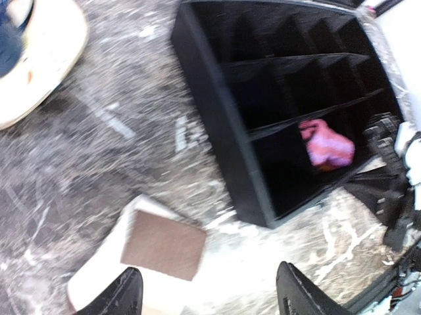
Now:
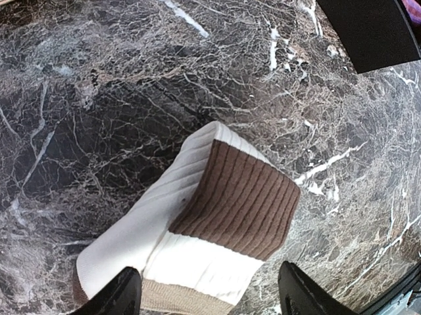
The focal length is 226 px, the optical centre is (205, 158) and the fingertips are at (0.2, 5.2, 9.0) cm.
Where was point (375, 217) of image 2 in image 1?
[305, 242]
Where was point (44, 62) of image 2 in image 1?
[34, 164]
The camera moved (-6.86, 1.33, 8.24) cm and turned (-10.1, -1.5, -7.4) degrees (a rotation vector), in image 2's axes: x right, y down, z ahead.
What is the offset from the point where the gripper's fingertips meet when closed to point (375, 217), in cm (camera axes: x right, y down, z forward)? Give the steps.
Same point in image 1: (305, 242)
Lens distortion: too large to triangulate
Depth by eye ≈ 20.7 cm
Right of the camera ≈ 20.1 cm
Down from the camera ≈ 7.0 cm
Offset = (right, down, depth) - fingertips = (20.1, 7.0, 20.7) - (0.2, 5.2, 9.0) = (19.9, 1.8, 11.7) cm
Would closing now pinch that exact spot? no
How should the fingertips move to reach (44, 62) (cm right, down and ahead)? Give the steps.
Same point in image 1: (34, 164)
Lens distortion: too large to triangulate
Depth by eye ≈ 11.5 cm
Right of the camera ≈ -10.7 cm
Down from the camera ≈ -6.5 cm
Offset = (right, down, depth) - fingertips = (-10.7, -6.5, 11.5) - (0.2, 5.2, 9.0) = (-10.9, -11.7, 2.5) cm
Would closing now pinch that exact spot? no
